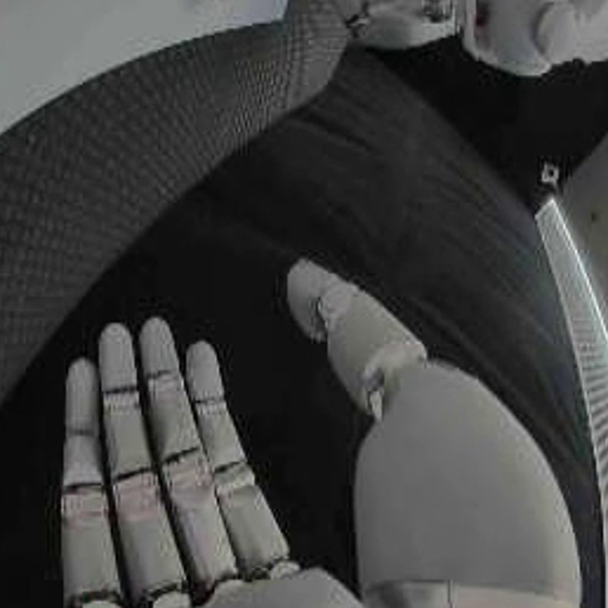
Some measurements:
| range to the surface at x=64, y=102 | 13.1 cm. |
| the surface at x=57, y=114 camera range | 13.0 cm. |
| camera range to the surface at x=83, y=109 | 14.6 cm. |
